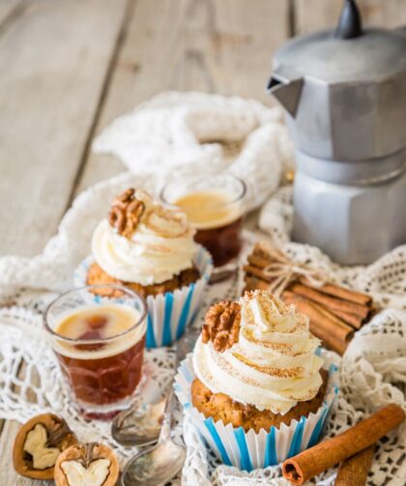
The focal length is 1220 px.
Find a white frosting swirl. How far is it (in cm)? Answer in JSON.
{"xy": [264, 357], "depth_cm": 57.8}
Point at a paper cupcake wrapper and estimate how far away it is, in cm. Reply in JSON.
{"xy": [251, 440], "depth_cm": 58.4}
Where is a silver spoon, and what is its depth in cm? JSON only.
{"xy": [148, 414], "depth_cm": 62.8}
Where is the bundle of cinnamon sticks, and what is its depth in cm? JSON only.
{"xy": [312, 299], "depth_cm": 68.7}
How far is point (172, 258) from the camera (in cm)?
68.0
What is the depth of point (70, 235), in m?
0.745
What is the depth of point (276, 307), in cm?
58.7
